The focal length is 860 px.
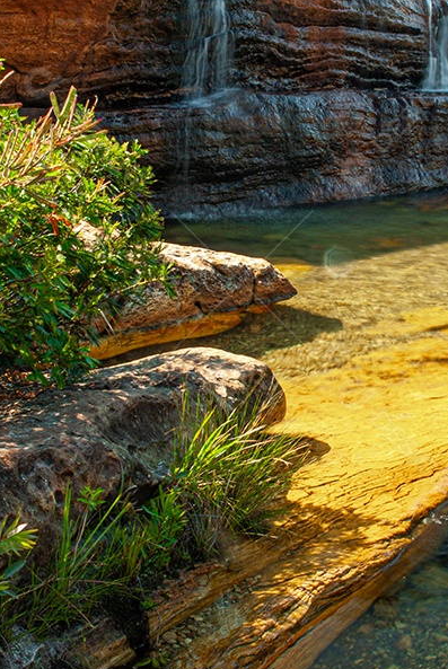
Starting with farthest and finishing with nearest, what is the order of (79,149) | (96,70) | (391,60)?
(391,60) → (96,70) → (79,149)

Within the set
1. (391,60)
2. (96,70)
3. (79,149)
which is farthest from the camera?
(391,60)

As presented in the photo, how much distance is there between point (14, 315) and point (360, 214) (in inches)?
275

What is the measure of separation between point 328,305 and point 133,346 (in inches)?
59.0

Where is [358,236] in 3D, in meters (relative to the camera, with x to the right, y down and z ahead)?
(1.27, -0.93, 8.10)

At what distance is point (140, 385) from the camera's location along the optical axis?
307 centimetres

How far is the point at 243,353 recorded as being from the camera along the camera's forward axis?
15.9 feet

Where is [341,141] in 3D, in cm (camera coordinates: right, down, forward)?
(141, -232, 1019)

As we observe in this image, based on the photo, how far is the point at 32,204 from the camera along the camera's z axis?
100 inches

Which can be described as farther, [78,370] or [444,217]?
[444,217]

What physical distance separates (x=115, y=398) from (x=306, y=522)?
79cm

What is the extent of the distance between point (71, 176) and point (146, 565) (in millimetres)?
1181

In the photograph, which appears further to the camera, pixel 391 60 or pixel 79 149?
pixel 391 60

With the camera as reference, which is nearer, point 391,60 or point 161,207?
point 161,207

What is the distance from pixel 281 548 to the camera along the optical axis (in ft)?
9.30

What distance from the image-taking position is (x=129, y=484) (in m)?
2.62

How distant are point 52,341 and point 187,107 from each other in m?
6.47

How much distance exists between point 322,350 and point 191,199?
4461 mm

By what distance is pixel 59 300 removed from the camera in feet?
9.13

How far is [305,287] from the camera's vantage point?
6.16m

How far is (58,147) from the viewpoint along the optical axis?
292 centimetres

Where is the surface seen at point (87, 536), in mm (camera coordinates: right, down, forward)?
(-377, 556, 2433)

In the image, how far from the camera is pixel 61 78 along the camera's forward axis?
800cm
